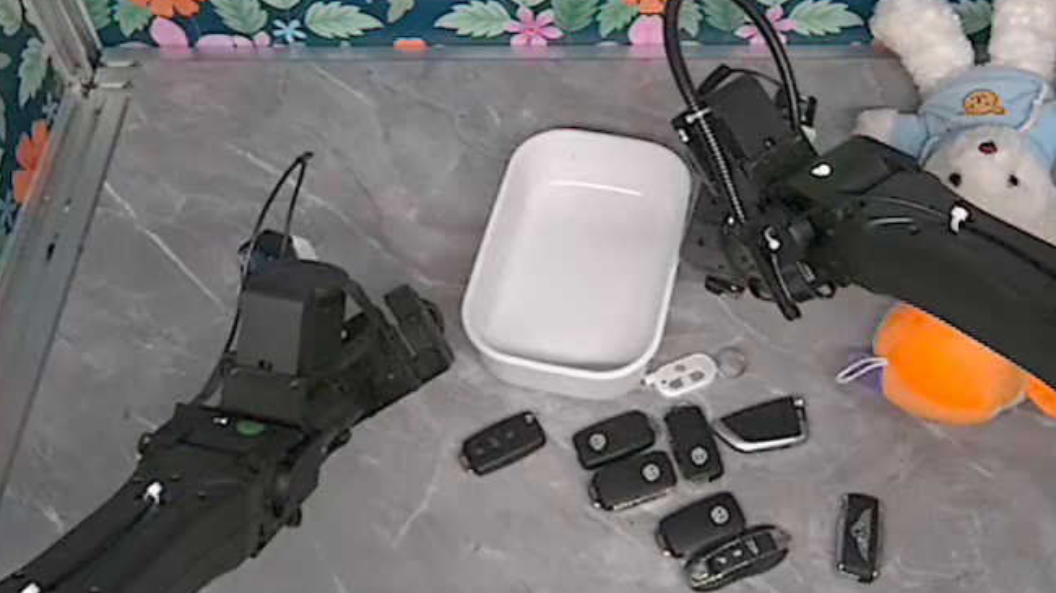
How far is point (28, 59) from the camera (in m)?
1.184
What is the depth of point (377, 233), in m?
1.087
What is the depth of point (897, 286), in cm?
64.2
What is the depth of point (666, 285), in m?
0.974
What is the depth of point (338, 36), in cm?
125.3
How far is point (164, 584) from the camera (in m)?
0.551
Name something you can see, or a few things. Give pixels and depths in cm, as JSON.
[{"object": "black car key", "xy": [486, 449], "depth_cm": 94.1}, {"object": "black key with chrome trim", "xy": [733, 562], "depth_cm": 87.5}, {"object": "black silver flip key", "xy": [756, 428], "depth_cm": 95.8}, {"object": "black car key", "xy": [692, 527], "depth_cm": 90.7}, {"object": "black car key below", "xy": [640, 476], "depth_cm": 92.6}, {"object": "black car key", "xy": [627, 432], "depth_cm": 95.1}]
